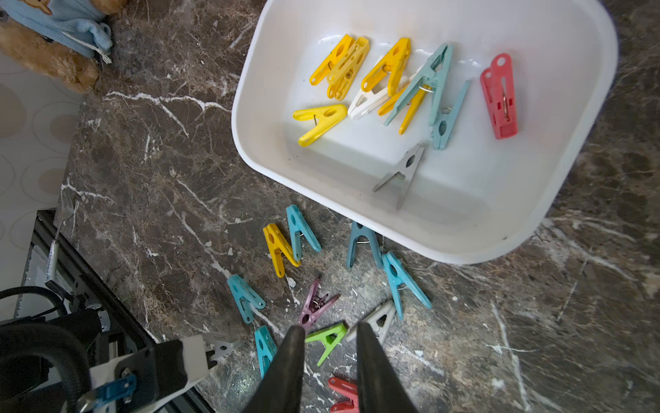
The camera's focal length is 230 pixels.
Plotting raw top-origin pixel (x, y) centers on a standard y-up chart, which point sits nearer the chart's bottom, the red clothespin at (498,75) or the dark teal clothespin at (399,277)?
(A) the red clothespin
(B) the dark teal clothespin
(A)
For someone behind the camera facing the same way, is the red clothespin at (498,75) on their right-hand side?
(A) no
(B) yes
(B)
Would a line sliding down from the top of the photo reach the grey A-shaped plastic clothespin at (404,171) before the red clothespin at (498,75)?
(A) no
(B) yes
(A)
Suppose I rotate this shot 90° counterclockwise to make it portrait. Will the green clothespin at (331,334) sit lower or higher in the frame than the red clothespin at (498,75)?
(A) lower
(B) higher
(A)
